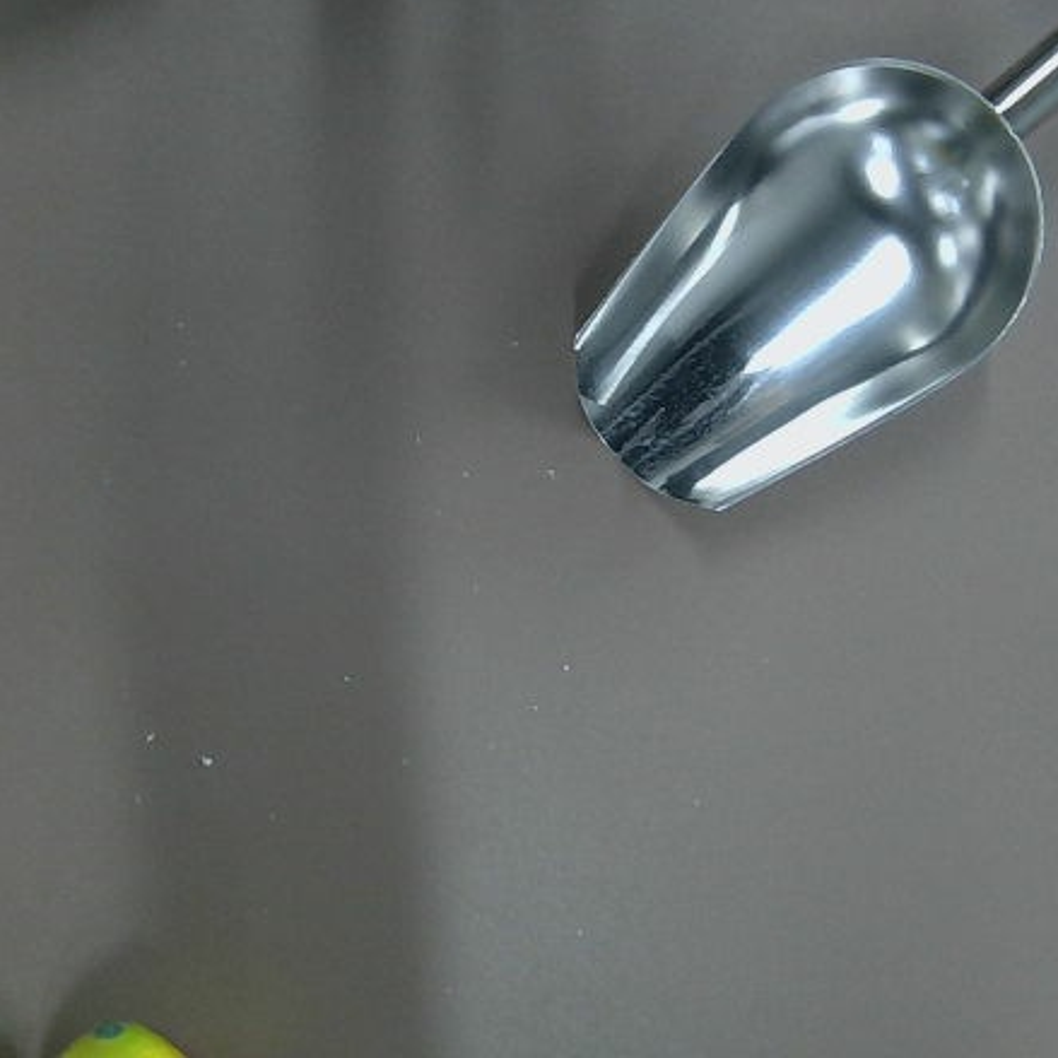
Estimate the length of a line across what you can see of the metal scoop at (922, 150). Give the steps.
Real span ~ 8.3 cm
Edge pixels: (863, 61), (1023, 301)
Apparent span = sqrt((1023 - 863)**2 + (301 - 61)**2) = 288 px
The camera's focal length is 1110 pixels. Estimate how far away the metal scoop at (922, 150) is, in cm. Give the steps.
Depth = focal length * real span / apparent span = 1110 * 8.3 / 288 = 32.0 cm
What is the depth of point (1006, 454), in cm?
36.7
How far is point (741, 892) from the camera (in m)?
0.366
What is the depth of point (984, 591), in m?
0.368
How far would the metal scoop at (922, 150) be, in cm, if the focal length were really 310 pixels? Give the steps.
Depth = focal length * real span / apparent span = 310 * 8.3 / 288 = 8.9 cm
